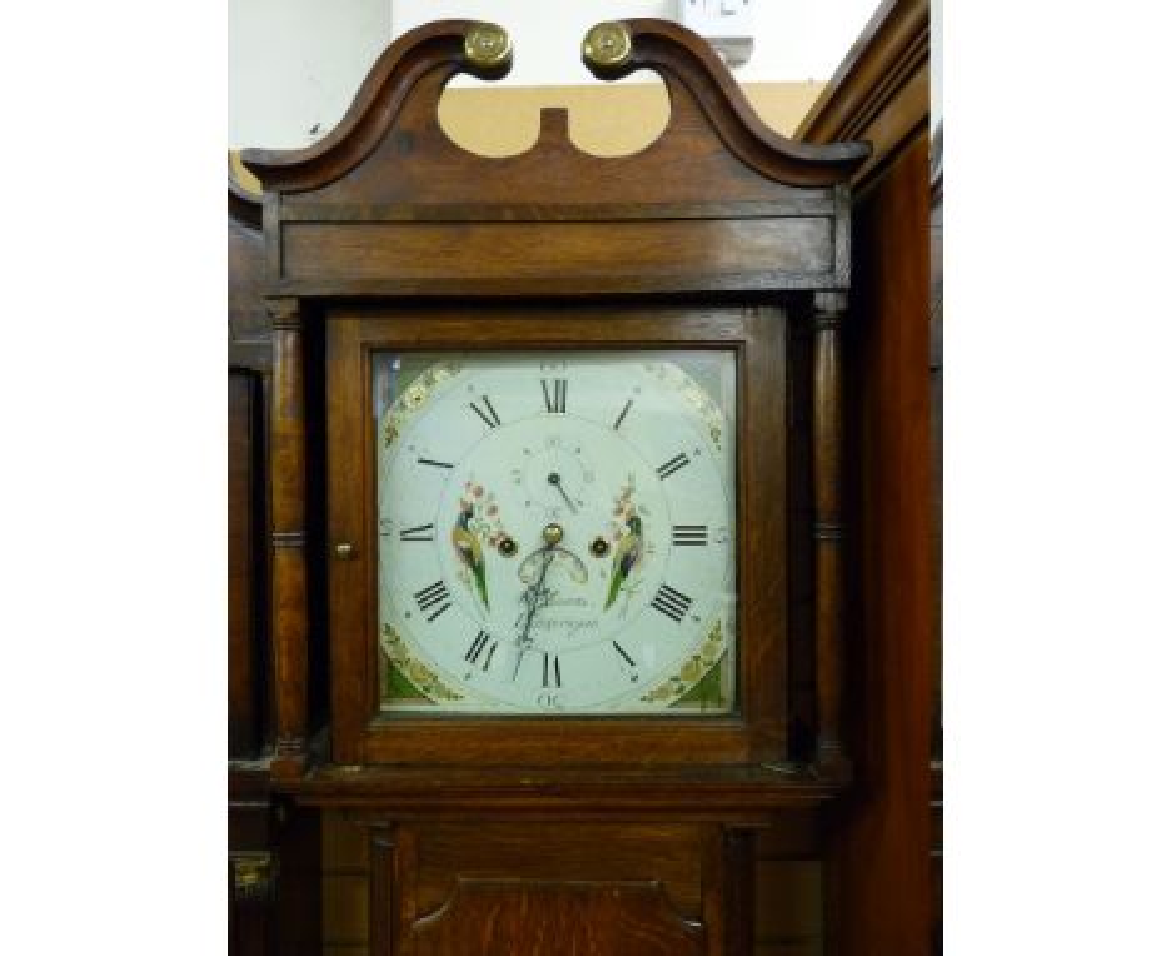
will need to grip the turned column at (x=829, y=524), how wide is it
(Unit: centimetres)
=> Around 2.5 centimetres across.
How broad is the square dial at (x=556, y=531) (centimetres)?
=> Something like 32.6 centimetres.
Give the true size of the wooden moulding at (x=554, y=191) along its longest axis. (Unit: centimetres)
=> It's 48.2 centimetres long.
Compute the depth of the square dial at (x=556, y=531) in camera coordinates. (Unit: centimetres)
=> 109.0 centimetres, roughly.
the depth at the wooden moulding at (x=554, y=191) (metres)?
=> Around 1.055 metres.
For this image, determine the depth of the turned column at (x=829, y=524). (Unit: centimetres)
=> That's 105.2 centimetres.
